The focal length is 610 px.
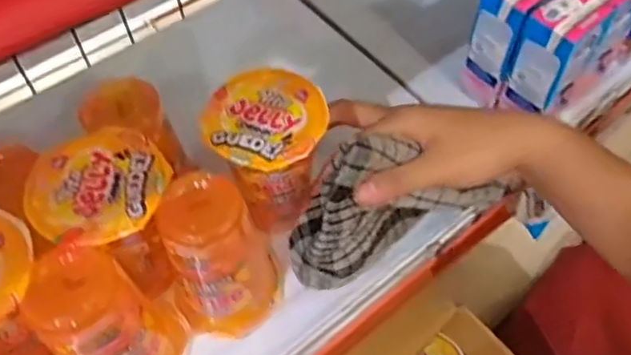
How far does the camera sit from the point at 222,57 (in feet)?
1.678

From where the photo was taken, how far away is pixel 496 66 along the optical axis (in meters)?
0.446

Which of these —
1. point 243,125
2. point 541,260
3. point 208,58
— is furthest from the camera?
point 541,260

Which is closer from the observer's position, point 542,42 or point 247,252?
point 247,252

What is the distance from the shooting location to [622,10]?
0.416m

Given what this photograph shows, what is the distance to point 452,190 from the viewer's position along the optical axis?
375mm

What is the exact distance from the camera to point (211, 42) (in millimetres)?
516

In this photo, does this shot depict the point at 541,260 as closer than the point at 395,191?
No

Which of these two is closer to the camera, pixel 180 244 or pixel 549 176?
pixel 180 244

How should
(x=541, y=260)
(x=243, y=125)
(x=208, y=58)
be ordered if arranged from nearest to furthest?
(x=243, y=125) → (x=208, y=58) → (x=541, y=260)

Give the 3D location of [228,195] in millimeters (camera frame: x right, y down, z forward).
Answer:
(-46, 9, 330)

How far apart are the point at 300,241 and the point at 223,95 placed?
0.097 m

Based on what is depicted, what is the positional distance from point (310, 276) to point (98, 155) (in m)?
0.137

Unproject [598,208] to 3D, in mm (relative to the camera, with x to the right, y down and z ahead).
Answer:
(174, 19, 363)

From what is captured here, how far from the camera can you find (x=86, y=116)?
362 mm

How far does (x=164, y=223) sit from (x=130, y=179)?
1.26 inches

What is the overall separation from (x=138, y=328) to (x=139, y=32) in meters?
0.316

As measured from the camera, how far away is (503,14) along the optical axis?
41.0cm

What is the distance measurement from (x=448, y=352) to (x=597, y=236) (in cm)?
23.6

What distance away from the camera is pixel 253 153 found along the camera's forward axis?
340 mm

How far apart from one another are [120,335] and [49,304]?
3.7 cm

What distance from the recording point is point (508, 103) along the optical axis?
46.1 centimetres

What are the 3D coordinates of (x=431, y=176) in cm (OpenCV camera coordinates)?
(7.1, -0.1, 36.7)
